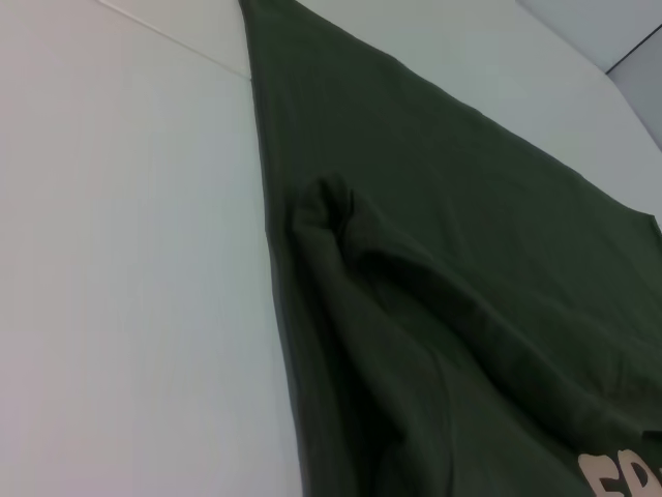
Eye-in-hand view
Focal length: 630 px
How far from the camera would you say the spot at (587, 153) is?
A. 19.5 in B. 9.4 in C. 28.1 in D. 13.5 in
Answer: C
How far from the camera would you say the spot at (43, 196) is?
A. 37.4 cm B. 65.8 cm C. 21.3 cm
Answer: C
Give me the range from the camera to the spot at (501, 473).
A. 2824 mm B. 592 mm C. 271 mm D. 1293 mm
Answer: C
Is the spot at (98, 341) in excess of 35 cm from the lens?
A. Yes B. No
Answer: B
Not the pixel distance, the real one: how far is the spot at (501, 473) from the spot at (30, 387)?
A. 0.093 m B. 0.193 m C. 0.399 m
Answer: B
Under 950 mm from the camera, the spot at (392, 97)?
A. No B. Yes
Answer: B
